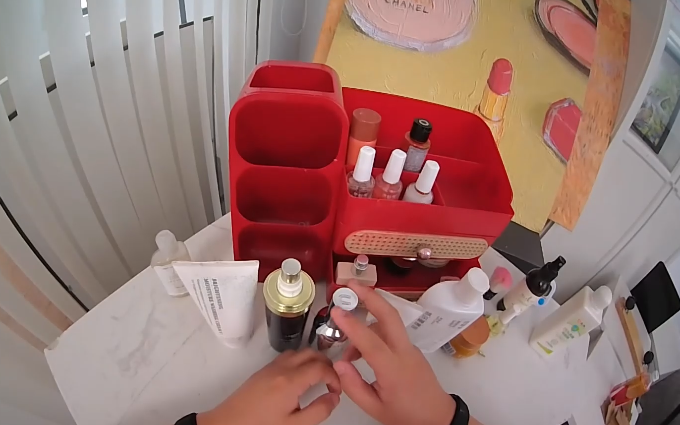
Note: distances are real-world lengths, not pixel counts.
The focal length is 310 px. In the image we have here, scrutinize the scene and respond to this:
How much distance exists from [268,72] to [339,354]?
334mm

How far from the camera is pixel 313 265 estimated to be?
1.397ft

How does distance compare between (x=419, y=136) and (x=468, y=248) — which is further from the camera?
(x=468, y=248)

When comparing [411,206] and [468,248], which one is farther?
[468,248]

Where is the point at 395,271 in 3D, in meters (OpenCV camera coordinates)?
(0.081, 0.084, 0.433)

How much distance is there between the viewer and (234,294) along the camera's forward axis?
0.843ft

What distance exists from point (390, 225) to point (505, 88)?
2.376 feet

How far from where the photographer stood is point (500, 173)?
0.376 metres

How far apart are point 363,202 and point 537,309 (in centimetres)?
41.0

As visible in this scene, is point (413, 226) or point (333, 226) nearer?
point (413, 226)

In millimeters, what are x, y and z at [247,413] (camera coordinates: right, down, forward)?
(-78, 174, 214)

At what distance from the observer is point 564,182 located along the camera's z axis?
817 mm

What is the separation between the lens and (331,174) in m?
0.332

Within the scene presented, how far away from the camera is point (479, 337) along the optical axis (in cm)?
34.3

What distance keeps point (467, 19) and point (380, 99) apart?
63.7cm

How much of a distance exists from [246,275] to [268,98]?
170 mm

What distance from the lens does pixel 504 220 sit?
34.4 centimetres

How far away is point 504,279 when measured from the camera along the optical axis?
419 mm

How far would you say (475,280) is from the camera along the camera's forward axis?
267 millimetres

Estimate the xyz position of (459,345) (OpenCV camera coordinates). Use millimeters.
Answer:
(158, 168, 347)

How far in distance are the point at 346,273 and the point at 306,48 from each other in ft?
4.214
